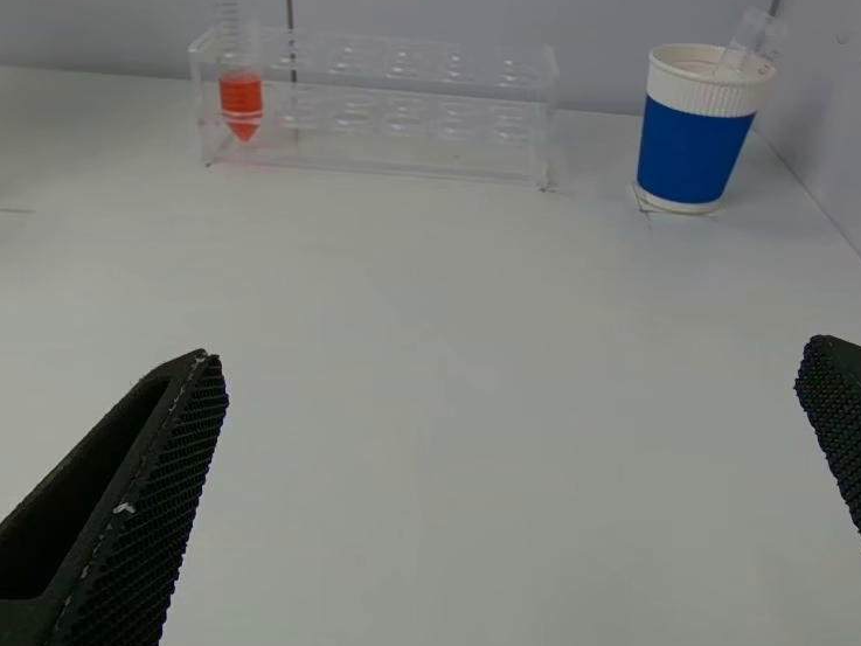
- If the robot shifts sideways to the camera's right, does it go toward or away from the test tube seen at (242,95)?
- away from
- If a detector's box slid from the blue paper cup onto the test tube by mistake, did it slide left or right?
- left
- Suppose a camera move to centre the blue paper cup is too large. Which side of centre will the blue paper cup end up on, right or left?
- left
